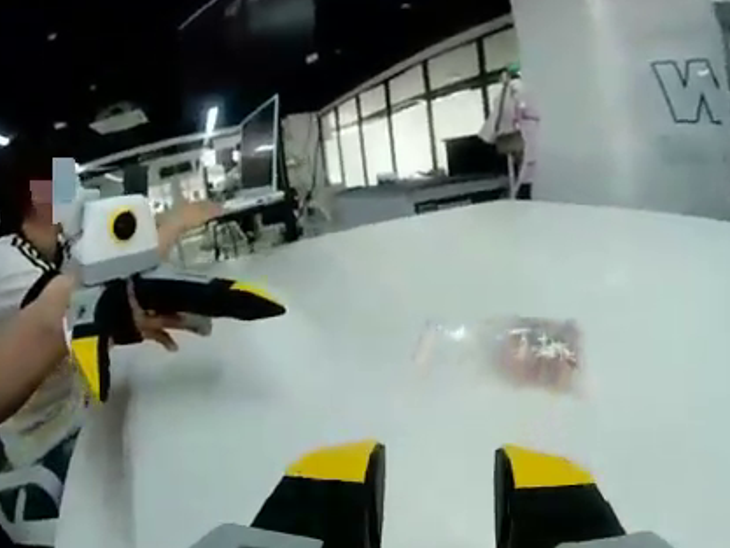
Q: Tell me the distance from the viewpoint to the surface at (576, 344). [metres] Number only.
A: 0.269
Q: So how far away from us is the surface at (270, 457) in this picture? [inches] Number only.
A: 8.1
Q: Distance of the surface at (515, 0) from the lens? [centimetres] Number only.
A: 215.8
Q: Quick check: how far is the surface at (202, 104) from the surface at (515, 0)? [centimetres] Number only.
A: 260.6
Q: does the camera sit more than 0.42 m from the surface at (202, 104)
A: yes
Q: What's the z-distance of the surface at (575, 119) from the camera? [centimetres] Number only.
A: 218.4
